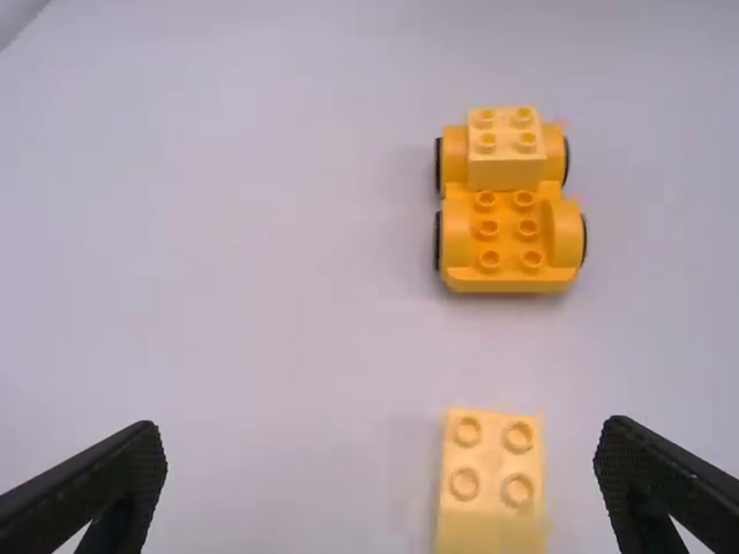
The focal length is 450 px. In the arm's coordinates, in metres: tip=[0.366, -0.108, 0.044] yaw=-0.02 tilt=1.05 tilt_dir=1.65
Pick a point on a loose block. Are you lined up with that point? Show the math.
Loose block: at (491, 478)
Spot straight below the gripper: (419, 499)
Error right in the image ~ 0.025 m
Error up in the image ~ 0.002 m
Image right, in the arm's axes = (cos(yaw), sin(yaw)) = (cos(-0.02), sin(-0.02)) = (1.000, -0.020)
Image up, in the arm's axes = (-sin(yaw), cos(yaw)) = (0.020, 1.000)
Move = error right * image right + error up * image up = 0.025 * (1.000, -0.020) + 0.002 * (0.020, 1.000) = (0.025, 0.002) m
Target = tip + move = (0.366, -0.108) + (0.025, 0.002) = (0.391, -0.106) m
Distance to move = sqrt(0.025**2 + 0.002**2) = 0.025 m
Lined up (within 0.02 m)? 0.025 >= 0.02, so no
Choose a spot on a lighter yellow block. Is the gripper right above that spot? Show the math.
Lighter yellow block: at (505, 151)
Spot straight below the gripper: (419, 499)
Error right in the image ~ 0.046 m
Error up in the image ~ 0.127 m
Image right, in the arm's axes = (cos(yaw), sin(yaw)) = (cos(-0.02), sin(-0.02)) = (1.000, -0.020)
Image up, in the arm's axes = (-sin(yaw), cos(yaw)) = (0.020, 1.000)
Move = error right * image right + error up * image up = 0.046 * (1.000, -0.020) + 0.127 * (0.020, 1.000) = (0.049, 0.126) m
Target = tip + move = (0.366, -0.108) + (0.049, 0.126) = (0.415, 0.018) m
Distance to move = sqrt(0.049**2 + 0.126**2) = 0.135 m
Lined up (within 0.02 m)? 0.135 >= 0.02, so no
